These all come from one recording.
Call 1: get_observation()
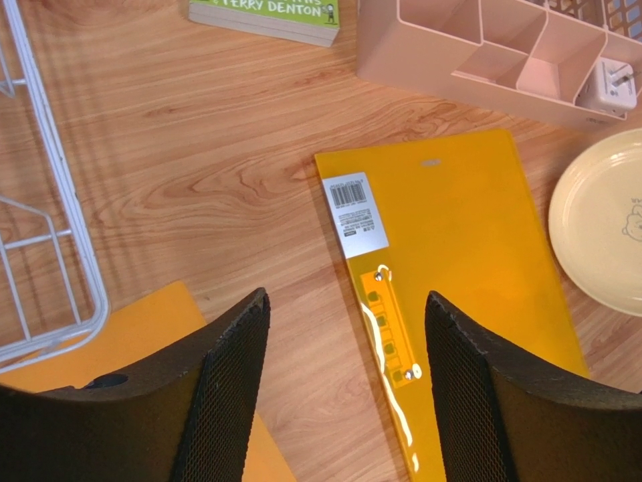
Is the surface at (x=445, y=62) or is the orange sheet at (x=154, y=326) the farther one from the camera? the surface at (x=445, y=62)
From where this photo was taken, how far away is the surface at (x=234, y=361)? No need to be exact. 103 millimetres
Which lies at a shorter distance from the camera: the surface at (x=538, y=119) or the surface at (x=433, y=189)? the surface at (x=433, y=189)
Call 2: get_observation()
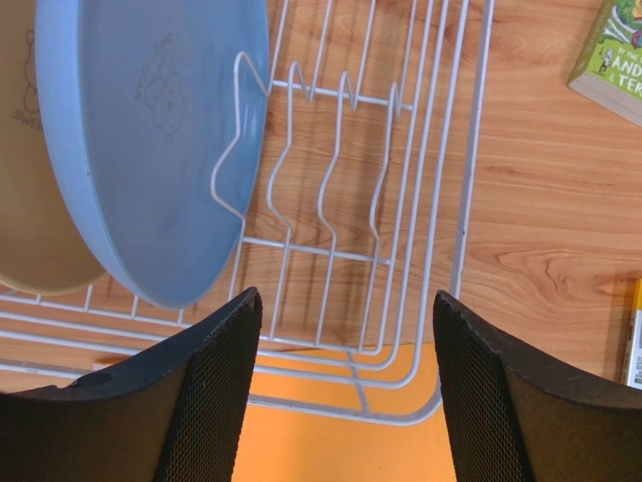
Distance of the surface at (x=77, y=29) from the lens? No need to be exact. 123 millimetres
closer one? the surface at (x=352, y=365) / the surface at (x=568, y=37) the surface at (x=352, y=365)
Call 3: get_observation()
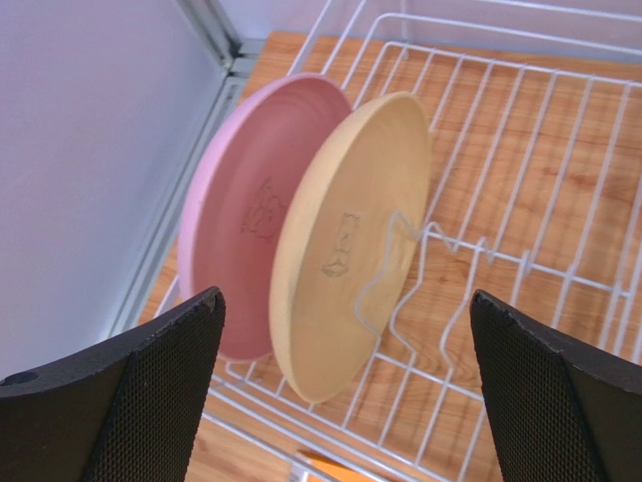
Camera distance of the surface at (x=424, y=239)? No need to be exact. 380 millimetres
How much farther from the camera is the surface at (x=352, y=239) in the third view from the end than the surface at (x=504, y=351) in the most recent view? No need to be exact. 258 millimetres
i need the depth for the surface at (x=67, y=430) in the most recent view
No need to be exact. 68 millimetres
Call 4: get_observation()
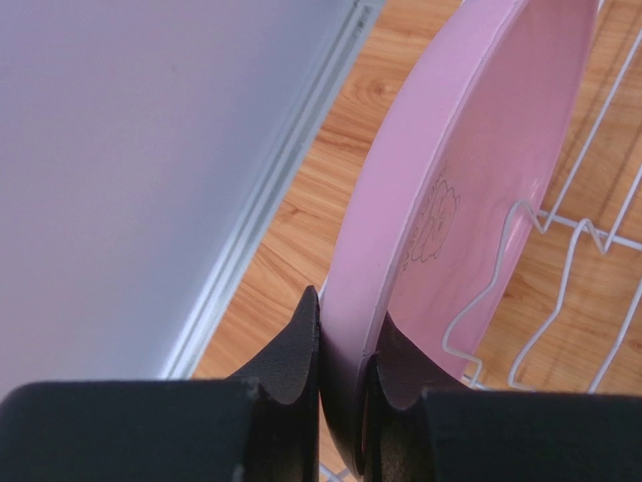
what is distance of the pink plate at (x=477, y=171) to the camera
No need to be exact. 190 millimetres
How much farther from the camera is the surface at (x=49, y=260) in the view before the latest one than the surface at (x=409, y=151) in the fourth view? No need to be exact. 327 millimetres
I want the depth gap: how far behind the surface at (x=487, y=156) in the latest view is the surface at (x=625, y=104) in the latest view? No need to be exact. 74 millimetres
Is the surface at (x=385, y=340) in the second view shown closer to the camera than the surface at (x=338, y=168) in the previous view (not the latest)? no
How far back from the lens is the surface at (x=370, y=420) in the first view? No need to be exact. 363 millimetres
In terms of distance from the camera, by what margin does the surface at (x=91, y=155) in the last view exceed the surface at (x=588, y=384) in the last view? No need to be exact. 77 millimetres
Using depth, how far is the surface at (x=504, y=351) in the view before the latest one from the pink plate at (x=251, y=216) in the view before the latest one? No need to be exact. 181 millimetres
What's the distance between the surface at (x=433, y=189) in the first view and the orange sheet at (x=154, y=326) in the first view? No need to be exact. 276 millimetres
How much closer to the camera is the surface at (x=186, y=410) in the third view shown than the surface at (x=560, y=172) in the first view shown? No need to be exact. 371 millimetres
